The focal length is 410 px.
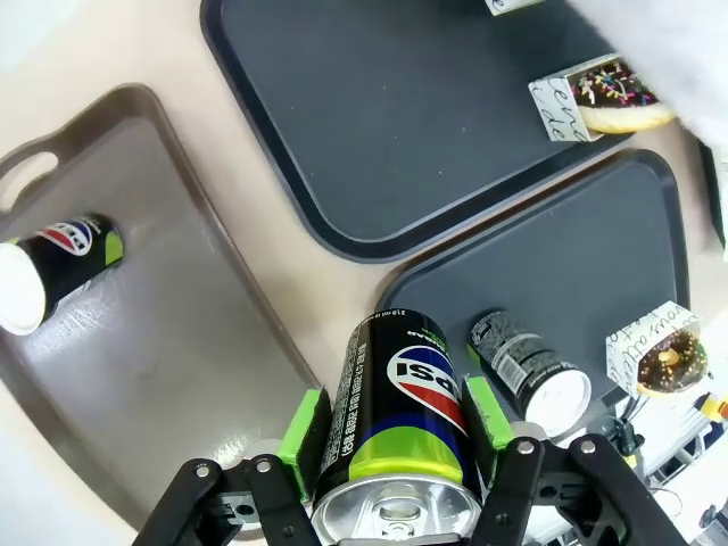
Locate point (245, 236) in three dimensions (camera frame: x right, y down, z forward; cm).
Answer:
(-9.5, -4.3, 29.5)

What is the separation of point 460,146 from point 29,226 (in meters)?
0.360

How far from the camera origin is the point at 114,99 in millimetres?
226

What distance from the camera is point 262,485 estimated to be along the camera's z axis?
0.292ft

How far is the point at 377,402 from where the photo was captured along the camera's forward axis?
0.121m

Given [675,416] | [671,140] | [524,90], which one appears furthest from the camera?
[675,416]

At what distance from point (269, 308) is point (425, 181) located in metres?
0.155

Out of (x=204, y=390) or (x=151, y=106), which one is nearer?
(x=151, y=106)

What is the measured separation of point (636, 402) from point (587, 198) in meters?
0.529

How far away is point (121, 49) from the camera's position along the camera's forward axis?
0.228 meters

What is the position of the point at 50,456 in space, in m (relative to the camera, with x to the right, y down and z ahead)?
(-0.358, 0.181, 0.331)

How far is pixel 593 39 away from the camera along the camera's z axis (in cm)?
27.6

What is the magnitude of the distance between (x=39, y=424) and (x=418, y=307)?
0.385 meters

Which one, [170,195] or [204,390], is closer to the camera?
[170,195]

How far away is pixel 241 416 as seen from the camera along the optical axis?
344 millimetres

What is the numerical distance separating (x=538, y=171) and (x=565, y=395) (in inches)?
7.13

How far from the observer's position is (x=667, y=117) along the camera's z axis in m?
0.207

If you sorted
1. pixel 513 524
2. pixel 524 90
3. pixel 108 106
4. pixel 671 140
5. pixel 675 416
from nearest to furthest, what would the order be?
pixel 513 524
pixel 108 106
pixel 524 90
pixel 671 140
pixel 675 416

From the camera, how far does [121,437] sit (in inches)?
13.09

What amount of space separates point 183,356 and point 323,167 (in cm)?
19.0

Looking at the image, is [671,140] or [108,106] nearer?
[108,106]

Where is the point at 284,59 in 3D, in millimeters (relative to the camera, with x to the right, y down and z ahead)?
(-62, -166, 254)

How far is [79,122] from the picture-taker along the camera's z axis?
0.224 m
